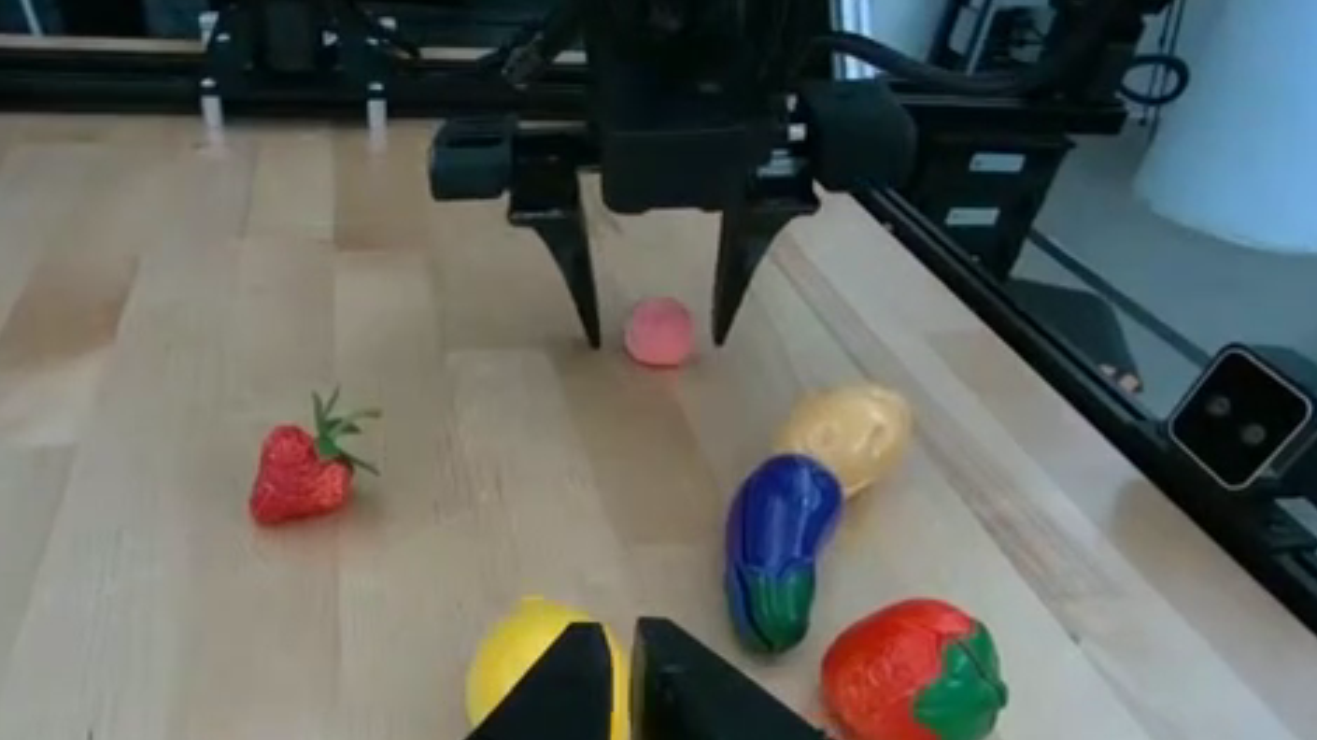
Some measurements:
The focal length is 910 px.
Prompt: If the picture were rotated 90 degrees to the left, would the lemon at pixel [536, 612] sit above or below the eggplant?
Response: below

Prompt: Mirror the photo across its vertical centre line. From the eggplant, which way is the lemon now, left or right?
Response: right

